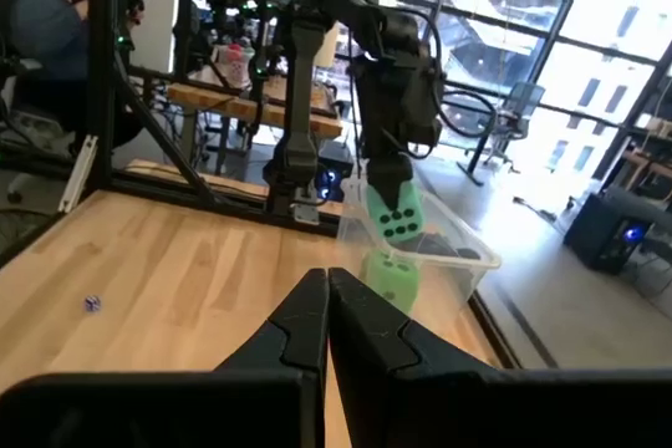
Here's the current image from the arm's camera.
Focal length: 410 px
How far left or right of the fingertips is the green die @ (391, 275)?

11.5 cm right.

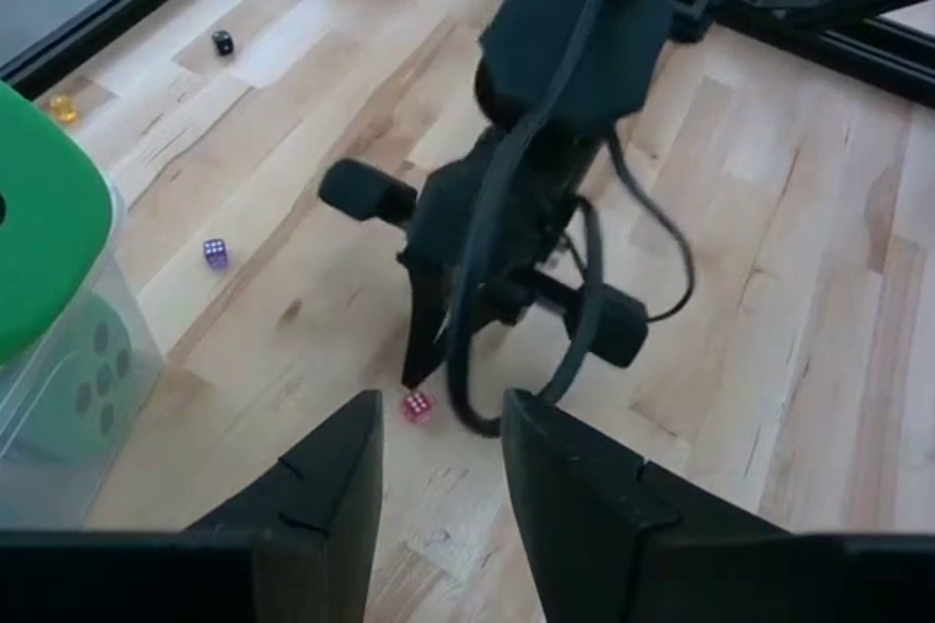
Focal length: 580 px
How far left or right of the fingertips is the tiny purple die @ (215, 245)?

13.0 cm left.

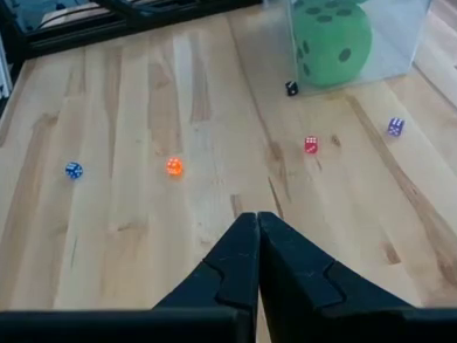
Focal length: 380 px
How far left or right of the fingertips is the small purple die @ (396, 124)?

17.2 cm right.

